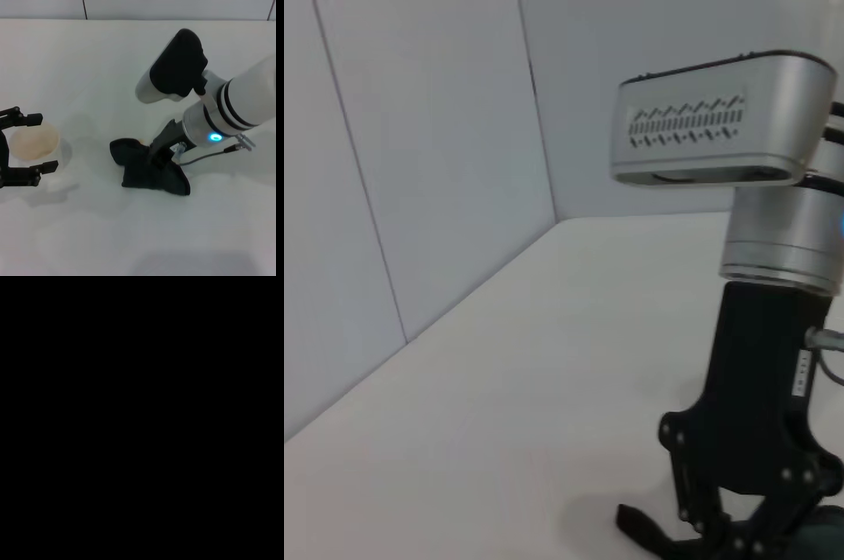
Q1. Taking the rag near <830, 541> as the closer one, how much farther is the point at <834, 404>?
a: 321 millimeters
b: 176 millimeters
c: 583 millimeters
d: 1060 millimeters
A1. b

Q2. Please tell me the depth of the point at <405, 127> as seen from the camera.
a: 698 millimeters
b: 102 millimeters
c: 194 millimeters
d: 368 millimeters
A2. a

Q3. Distance from camera to the point at <441, 163> minus distance to the point at <641, 494>: what is it?
a: 309 millimeters
b: 555 millimeters
A3. a

Q4. What distance is the point at <549, 145> from the camera at?
a: 641 millimeters
b: 977 millimeters
c: 421 millimeters
d: 277 millimeters
A4. b

Q5. Tell me the distance from the camera to the point at <324, 122>.
a: 2454 millimeters
b: 4964 millimeters
c: 600 millimeters
d: 1213 millimeters
A5. c

Q6. Find the real distance, not the image one, between the rag near <830, 541> and the point at <441, 163>.
a: 551 millimeters
b: 1157 millimeters
c: 798 millimeters
A6. a

Q7. For this image, determine the depth of the point at <375, 184>.
a: 660 millimeters
b: 252 millimeters
c: 156 millimeters
d: 408 millimeters
A7. a

